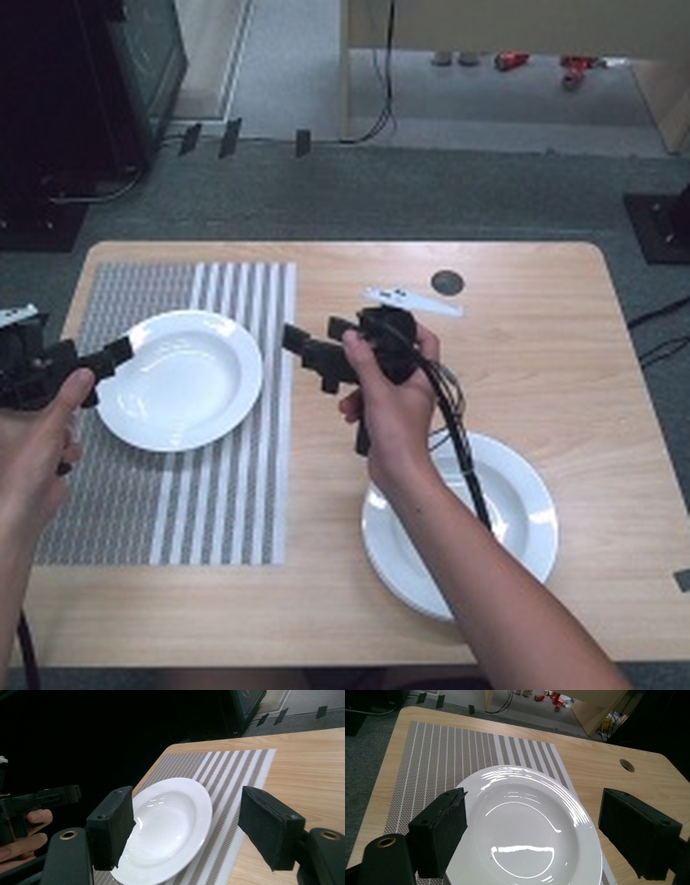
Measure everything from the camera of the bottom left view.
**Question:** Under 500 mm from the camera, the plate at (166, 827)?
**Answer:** Yes

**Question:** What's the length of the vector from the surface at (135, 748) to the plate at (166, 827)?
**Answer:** It's about 1000 mm.

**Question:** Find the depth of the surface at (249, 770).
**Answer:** Estimated at 327 mm.

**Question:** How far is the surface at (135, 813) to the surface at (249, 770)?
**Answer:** roughly 239 mm

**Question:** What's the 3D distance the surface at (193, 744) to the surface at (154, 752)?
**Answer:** Around 899 mm.

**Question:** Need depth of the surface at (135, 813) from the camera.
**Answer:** It's roughly 368 mm from the lens.

